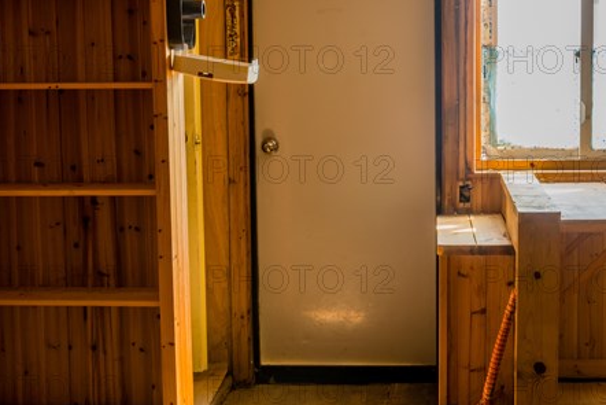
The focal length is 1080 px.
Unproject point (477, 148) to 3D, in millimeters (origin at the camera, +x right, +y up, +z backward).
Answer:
(766, 235, -4699)

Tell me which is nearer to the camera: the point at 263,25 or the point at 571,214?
the point at 571,214

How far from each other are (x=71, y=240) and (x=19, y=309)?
1.10ft

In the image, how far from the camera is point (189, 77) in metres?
4.65

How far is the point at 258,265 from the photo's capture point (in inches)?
190

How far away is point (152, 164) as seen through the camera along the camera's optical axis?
13.0 feet

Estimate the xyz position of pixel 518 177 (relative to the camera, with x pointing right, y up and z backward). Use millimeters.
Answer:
(910, 104, -4510)

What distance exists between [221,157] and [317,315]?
832mm

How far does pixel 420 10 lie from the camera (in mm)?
4649

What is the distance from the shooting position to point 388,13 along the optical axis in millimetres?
4669

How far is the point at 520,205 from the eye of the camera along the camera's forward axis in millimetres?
3549

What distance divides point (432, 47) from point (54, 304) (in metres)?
1.95

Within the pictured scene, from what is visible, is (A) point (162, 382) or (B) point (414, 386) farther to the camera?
(B) point (414, 386)

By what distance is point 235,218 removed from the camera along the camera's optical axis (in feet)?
15.6

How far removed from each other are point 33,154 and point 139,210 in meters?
0.44

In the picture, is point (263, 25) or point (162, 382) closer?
point (162, 382)

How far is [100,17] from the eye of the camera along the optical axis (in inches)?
155

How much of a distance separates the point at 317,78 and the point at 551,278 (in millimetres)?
1666

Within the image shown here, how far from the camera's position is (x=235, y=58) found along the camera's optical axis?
4.66 metres

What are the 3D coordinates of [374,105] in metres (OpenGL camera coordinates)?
(0.32, 0.43, -4.71)

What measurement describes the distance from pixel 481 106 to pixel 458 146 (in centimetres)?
21
